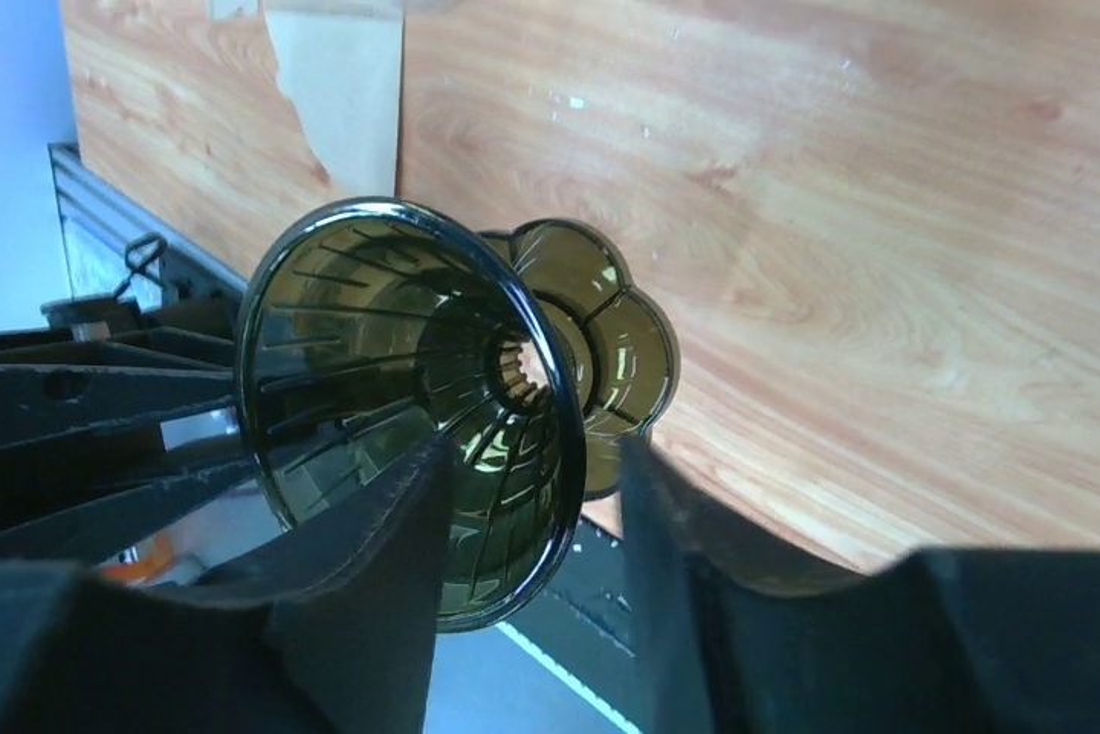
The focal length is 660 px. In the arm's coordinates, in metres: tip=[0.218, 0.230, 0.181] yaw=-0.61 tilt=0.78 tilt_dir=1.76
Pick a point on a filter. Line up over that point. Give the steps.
Filter: pixel (405, 344)
Spot straight below the gripper: (591, 390)
Offset right in the picture ≈ -0.061 m
Offset up in the picture ≈ 0.004 m
Picture right, in the arm's axes = (cos(yaw), sin(yaw)) = (cos(-0.61), sin(-0.61)) = (0.820, -0.573)
Picture up, in the arm's axes = (-sin(yaw), cos(yaw)) = (0.573, 0.820)
Move = offset right * picture right + offset up * picture up = -0.061 * (0.820, -0.573) + 0.004 * (0.573, 0.820) = (-0.048, 0.038) m
New position = tip + move = (0.218, 0.230) + (-0.048, 0.038) = (0.170, 0.268) m
Distance to move = sqrt((-0.048)^2 + 0.038^2) = 0.061 m
Lined up already (within 0.02 m)? 0.061 >= 0.02, so no
